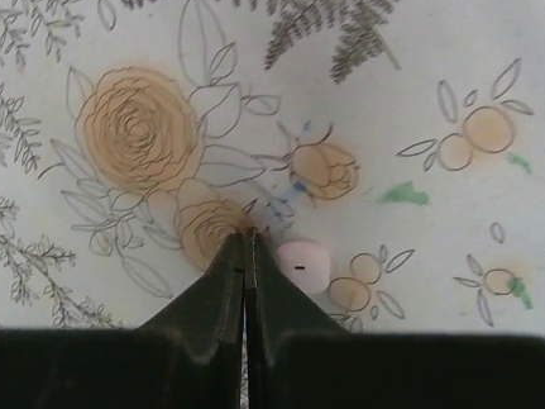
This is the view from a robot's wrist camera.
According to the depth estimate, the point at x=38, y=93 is 152 millimeters from the camera.
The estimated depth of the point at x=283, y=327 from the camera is 81 millimeters.
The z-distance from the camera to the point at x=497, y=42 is 122 millimeters.
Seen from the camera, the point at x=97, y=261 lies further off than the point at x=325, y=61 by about 36 millimeters.
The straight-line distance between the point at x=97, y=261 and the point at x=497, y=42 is 137 millimeters.
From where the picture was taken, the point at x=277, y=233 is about 151 millimeters away.
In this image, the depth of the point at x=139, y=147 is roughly 151 millimeters.
